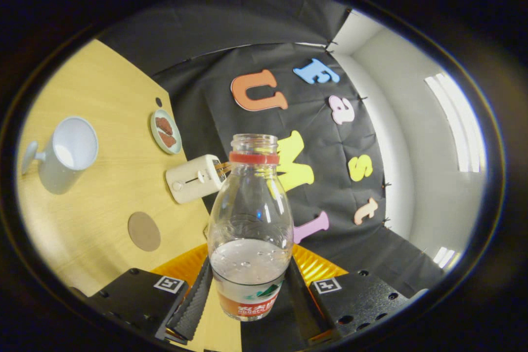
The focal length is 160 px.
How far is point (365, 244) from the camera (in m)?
0.941
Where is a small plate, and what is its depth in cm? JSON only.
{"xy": [159, 114], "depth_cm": 53.1}
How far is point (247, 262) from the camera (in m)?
0.085
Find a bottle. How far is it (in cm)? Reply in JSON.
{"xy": [250, 224], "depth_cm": 8.7}
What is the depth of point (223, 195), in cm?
9.7
